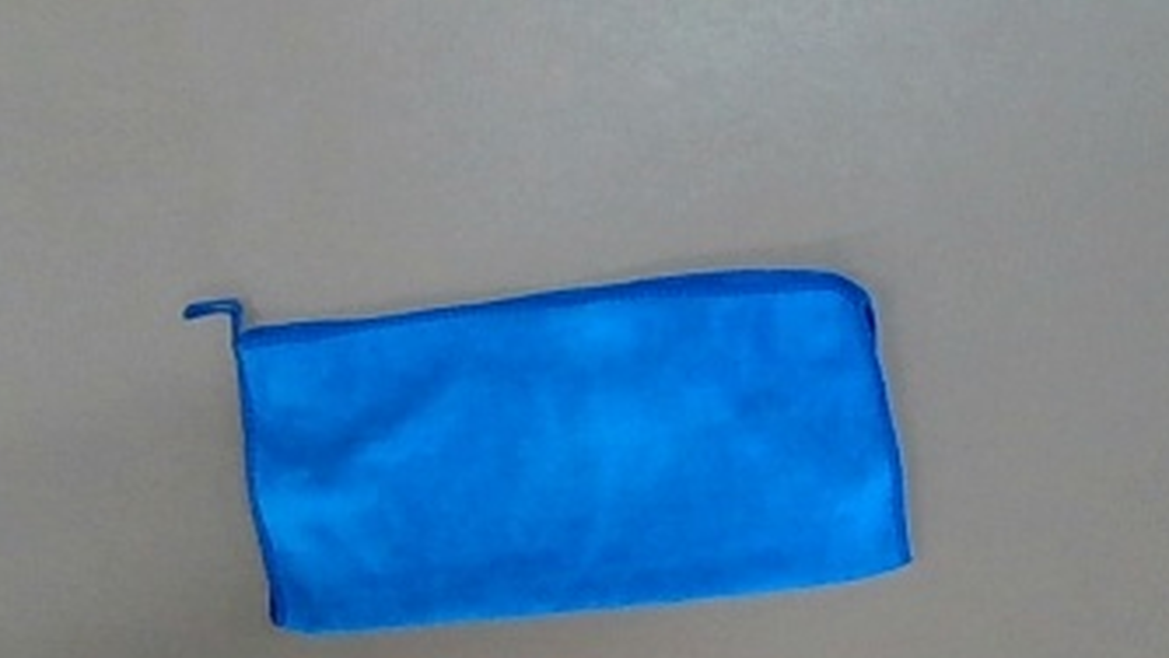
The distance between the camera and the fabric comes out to 62.5 centimetres.
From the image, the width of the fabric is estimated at 15.0 centimetres.
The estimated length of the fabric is 29.7 centimetres.
